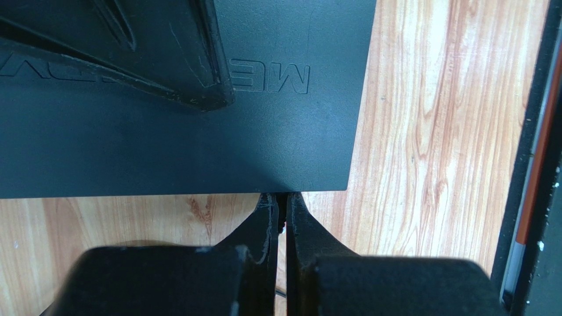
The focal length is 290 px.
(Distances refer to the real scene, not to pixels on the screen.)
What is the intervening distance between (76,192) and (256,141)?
2.79 inches

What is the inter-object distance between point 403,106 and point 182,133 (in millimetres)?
120

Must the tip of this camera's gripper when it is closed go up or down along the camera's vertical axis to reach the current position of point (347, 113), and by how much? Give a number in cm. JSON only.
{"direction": "up", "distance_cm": 3.9}

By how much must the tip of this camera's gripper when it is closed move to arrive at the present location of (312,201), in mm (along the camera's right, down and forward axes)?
(16, 4, 11)

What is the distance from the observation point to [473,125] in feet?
0.573

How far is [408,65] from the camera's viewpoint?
15.6 cm

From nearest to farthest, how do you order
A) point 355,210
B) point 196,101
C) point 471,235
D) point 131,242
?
point 196,101 < point 131,242 < point 355,210 < point 471,235

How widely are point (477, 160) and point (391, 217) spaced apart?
0.223 feet

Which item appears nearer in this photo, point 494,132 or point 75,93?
point 75,93

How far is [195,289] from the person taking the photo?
1.20 inches

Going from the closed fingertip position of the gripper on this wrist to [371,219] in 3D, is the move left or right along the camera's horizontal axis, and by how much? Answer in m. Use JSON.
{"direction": "right", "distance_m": 0.053}

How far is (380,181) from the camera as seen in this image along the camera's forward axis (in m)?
0.168

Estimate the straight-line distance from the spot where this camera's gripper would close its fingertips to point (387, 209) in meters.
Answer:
0.069

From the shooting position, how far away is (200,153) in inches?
4.43

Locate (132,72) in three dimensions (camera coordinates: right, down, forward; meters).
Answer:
(-0.042, -0.024, 0.077)

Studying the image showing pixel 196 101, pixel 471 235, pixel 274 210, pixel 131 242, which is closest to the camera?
pixel 196 101

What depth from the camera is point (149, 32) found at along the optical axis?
7.0 centimetres

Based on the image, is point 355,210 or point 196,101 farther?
point 355,210

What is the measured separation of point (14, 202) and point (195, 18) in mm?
124

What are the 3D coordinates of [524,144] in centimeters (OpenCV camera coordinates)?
(16.0, -1.1, 18.8)

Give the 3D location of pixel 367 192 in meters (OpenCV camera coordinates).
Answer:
(0.049, 0.019, 0.167)

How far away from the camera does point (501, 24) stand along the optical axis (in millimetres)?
164

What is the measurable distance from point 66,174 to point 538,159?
27.1 cm

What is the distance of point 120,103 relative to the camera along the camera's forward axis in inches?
3.94

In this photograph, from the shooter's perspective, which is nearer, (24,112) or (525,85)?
(24,112)

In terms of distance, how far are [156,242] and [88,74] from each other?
0.086 metres

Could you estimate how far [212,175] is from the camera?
117 millimetres
